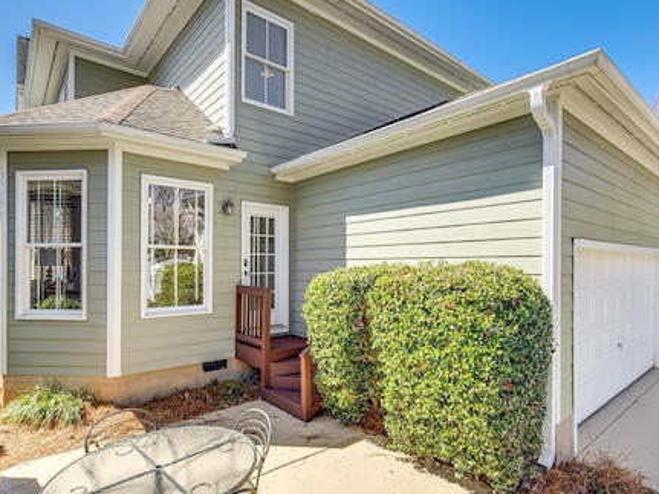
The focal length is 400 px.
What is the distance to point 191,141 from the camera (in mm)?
5609

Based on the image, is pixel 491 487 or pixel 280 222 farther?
pixel 280 222

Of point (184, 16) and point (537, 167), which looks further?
point (184, 16)

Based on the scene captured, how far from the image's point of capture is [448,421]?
3.46 metres

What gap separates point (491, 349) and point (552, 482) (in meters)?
1.35

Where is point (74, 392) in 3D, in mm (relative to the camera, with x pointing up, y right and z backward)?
(-1896, -3341, -5353)

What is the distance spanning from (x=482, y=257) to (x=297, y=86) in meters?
4.73

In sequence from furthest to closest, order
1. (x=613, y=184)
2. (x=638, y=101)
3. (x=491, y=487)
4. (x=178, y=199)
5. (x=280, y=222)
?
(x=280, y=222) → (x=178, y=199) → (x=613, y=184) → (x=638, y=101) → (x=491, y=487)

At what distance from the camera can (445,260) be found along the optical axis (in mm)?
4532

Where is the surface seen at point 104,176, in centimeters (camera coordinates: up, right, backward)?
(95, -298, -531)

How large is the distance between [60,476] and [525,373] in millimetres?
3354

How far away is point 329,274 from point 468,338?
6.50 ft

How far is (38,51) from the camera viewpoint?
843 centimetres

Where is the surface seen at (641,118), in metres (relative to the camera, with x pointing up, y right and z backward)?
(1.48, 3.59, -4.40)

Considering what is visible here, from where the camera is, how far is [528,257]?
3791mm

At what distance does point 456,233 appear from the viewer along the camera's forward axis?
444cm

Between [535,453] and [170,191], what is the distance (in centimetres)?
544

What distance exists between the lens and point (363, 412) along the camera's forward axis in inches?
180

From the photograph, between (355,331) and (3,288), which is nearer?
(355,331)

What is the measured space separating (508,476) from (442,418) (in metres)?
0.65

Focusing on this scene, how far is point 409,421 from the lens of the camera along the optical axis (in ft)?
12.4

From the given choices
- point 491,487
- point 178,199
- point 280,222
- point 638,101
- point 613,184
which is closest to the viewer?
point 491,487

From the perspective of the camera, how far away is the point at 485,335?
3.24 meters
